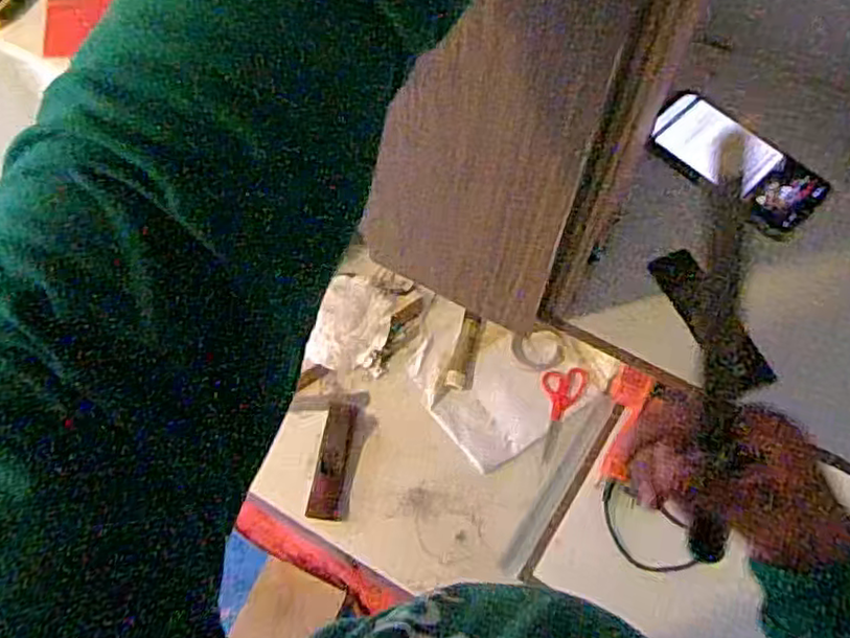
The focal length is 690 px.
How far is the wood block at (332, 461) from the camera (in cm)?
114.0
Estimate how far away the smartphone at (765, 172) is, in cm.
62.9
